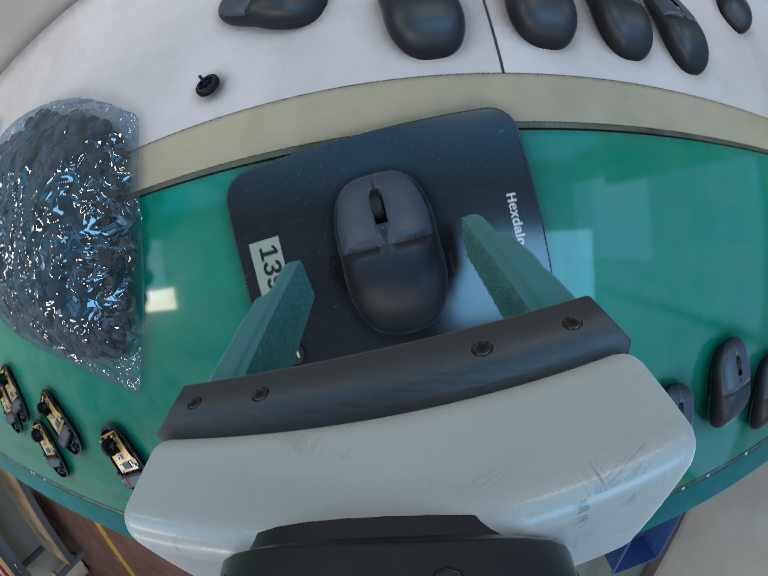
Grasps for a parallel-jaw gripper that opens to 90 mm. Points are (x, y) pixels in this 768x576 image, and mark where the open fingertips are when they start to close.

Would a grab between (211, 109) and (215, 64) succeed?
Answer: Yes

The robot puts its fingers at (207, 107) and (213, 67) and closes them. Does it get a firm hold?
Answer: Yes

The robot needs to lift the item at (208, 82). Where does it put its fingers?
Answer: [[195, 107], [226, 66]]

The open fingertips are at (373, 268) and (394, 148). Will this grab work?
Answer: No

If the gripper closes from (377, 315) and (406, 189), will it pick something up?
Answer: No

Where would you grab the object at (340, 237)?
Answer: [[329, 268], [455, 238]]

